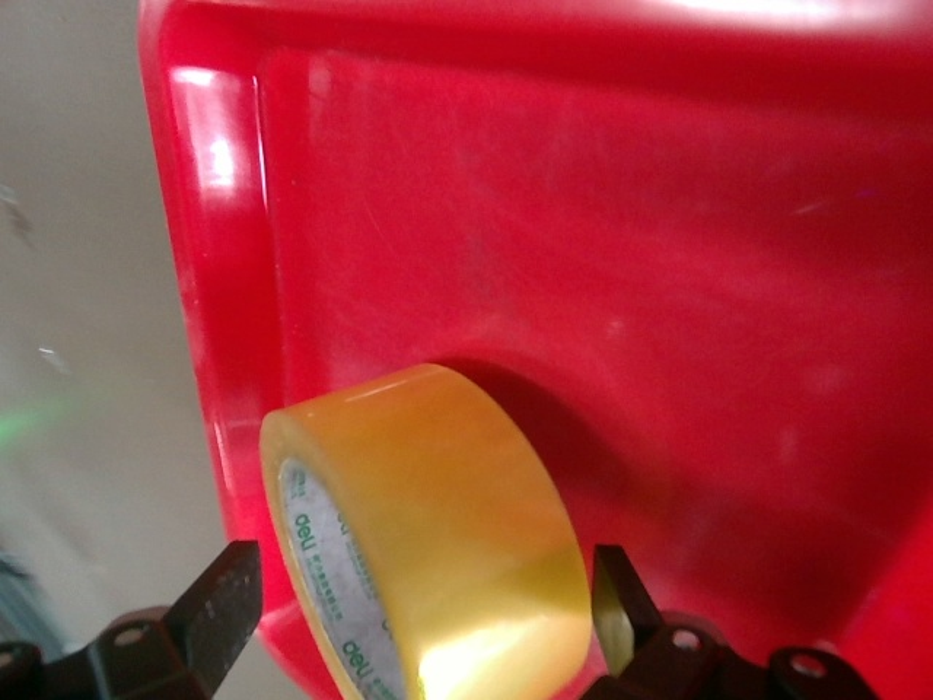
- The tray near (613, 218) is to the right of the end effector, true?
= yep
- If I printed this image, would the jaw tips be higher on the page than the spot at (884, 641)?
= yep
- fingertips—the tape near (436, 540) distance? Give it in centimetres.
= 4.5
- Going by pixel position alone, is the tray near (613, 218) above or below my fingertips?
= above
